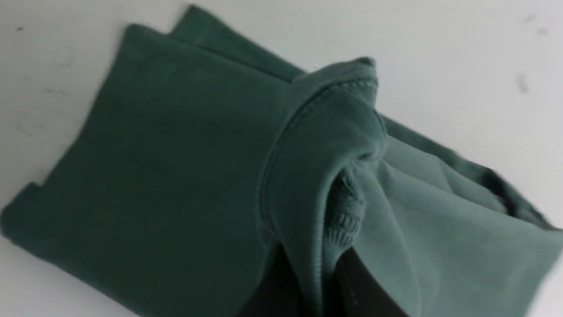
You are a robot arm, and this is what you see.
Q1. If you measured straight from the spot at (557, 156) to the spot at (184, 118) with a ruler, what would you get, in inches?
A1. 12.7

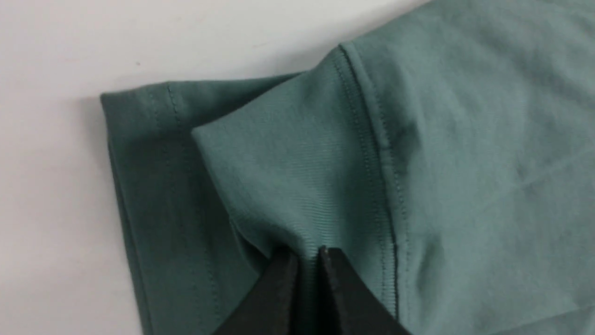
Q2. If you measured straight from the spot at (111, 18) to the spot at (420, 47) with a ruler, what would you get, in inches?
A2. 4.2

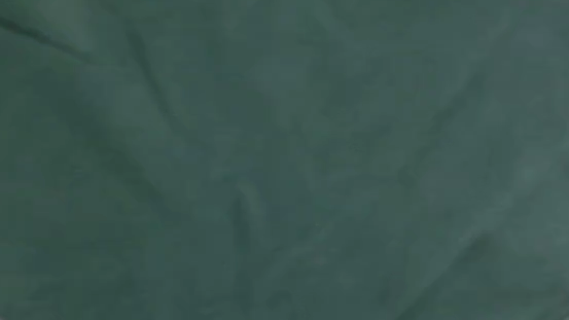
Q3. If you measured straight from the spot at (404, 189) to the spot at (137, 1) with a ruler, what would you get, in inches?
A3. 4.4

